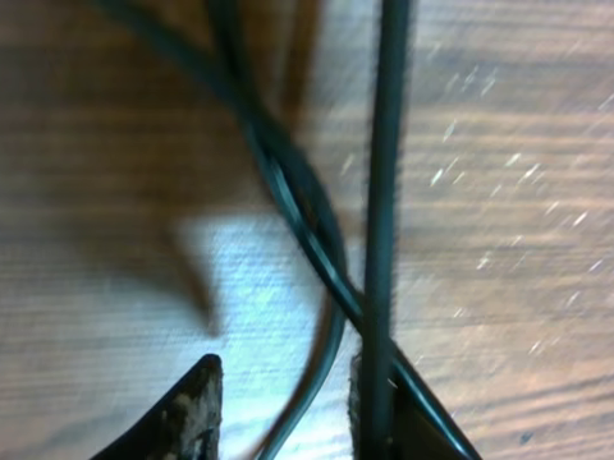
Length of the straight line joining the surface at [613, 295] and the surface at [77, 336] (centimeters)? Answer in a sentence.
That's roughly 14.2 cm.

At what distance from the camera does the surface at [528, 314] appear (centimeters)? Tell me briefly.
Estimated at 11.7 cm.

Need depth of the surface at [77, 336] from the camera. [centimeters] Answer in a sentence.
The depth is 9.6 cm.

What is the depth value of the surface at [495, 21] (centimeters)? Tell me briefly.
Close to 7.5 cm.

